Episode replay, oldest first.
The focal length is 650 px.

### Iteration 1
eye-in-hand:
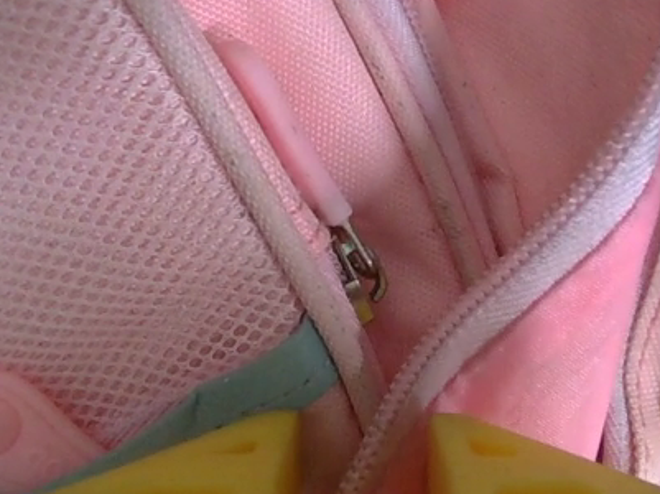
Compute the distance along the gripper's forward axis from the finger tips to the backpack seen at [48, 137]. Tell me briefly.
Roughly 0.8 centimetres.

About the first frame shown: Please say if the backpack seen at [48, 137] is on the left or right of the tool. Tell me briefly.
Left, judging by the image.


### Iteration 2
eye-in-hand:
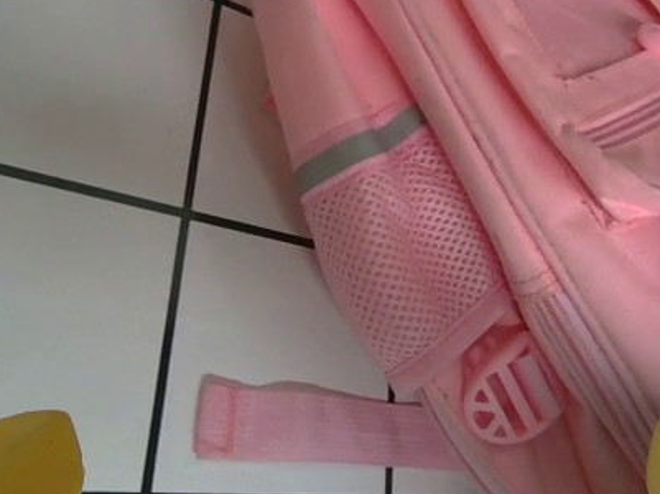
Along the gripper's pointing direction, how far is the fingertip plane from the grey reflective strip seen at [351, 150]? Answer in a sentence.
I'd say 13.7 centimetres.


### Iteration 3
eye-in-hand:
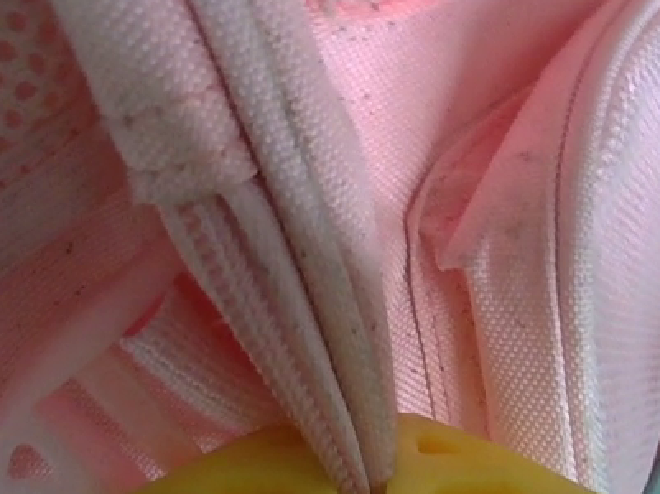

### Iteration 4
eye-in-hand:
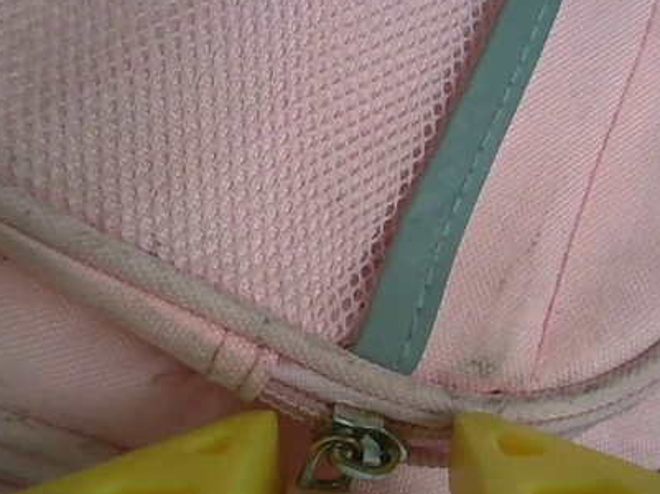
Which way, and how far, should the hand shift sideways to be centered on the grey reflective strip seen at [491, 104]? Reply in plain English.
1.8 centimetres right to line up with the grey reflective strip seen at [491, 104].

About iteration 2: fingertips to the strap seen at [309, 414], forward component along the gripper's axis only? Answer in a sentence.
The strap seen at [309, 414] is 12.1 centimetres ahead.

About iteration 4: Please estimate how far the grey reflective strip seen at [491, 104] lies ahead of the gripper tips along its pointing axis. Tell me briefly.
2.3 centimetres forward.

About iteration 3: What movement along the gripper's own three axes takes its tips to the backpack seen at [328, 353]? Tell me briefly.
0.4 centimetres left, 2.4 centimetres up and 1.0 centimetres back, gripper frame.

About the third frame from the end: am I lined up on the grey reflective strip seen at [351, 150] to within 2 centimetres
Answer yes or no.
yes

